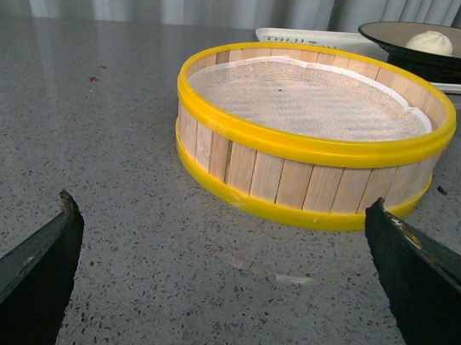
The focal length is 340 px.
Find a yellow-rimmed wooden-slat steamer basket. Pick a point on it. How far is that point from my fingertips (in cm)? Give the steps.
Where the fingertips would meet: pixel (220, 218), depth ≈ 10.2 cm
Yellow-rimmed wooden-slat steamer basket: pixel (289, 179), depth ≈ 20.8 cm
Ahead = object depth − fingertip depth = 20.8 − 10.2 = 10.6 cm
Right of the fingertips ≈ 5.2 cm
Down from the fingertips ≈ -0.1 cm
Distance = √(ahead² + right² + down²) = √(10.6² + 5.2² + (-0.1)²) = 11.8 cm
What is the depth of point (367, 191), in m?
0.21
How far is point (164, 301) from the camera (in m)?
0.17
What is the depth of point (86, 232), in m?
0.21
